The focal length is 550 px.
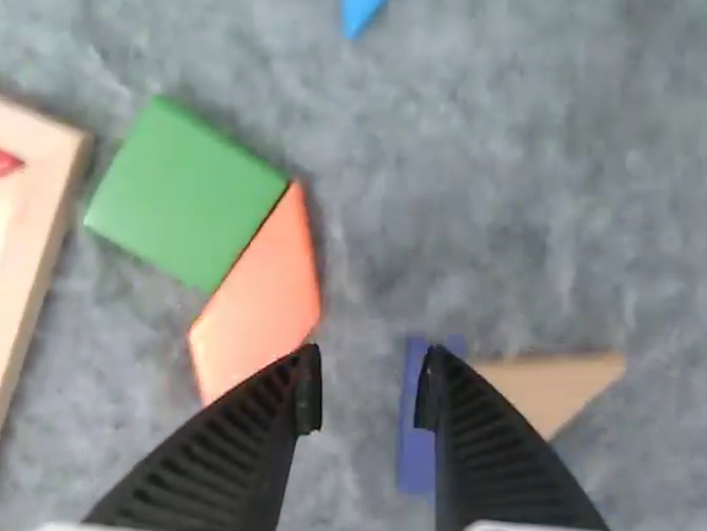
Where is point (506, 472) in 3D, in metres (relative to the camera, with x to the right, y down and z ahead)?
(0.025, 0.033, 0.089)

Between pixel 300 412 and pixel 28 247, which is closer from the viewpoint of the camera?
pixel 300 412

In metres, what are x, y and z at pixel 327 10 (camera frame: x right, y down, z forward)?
(-0.006, -0.061, 0.135)

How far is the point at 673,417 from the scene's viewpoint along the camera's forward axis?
162 millimetres

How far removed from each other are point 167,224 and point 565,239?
103mm

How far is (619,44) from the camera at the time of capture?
139 mm

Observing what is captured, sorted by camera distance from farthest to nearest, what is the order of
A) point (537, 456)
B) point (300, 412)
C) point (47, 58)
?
point (47, 58) → point (300, 412) → point (537, 456)

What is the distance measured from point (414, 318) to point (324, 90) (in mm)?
65

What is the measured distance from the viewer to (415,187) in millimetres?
145

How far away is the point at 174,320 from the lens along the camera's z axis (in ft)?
0.49

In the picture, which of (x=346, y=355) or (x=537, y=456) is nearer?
(x=537, y=456)

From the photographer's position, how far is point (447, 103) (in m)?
0.14

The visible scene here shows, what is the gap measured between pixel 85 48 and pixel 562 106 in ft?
0.39

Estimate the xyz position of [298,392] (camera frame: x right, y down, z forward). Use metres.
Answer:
(-0.011, 0.026, 0.114)

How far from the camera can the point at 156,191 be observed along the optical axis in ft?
0.44

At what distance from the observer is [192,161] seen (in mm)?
132

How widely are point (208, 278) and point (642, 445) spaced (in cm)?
13.5

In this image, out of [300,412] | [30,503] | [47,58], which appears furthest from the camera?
[30,503]

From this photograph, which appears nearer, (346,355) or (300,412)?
(300,412)

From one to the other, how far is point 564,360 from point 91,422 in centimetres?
13.4

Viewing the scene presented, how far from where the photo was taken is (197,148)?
131 mm

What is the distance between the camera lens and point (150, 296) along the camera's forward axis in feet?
0.49

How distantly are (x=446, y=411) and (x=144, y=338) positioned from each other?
8.8 centimetres
